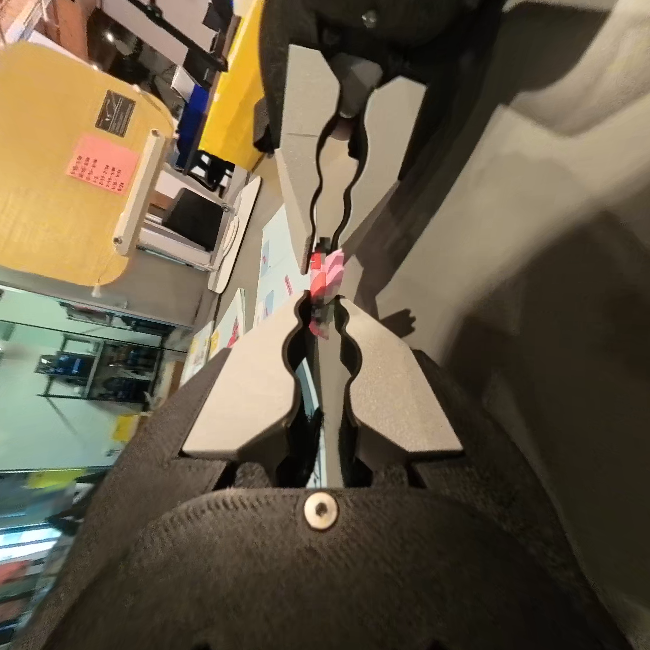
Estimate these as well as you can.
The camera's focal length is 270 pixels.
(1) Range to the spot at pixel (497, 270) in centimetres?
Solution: 12
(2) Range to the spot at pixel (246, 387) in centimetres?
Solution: 8
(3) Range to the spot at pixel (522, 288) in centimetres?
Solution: 11
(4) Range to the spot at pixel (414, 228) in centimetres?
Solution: 17
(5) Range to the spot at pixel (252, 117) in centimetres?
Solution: 46
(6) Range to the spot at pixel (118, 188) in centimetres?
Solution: 44
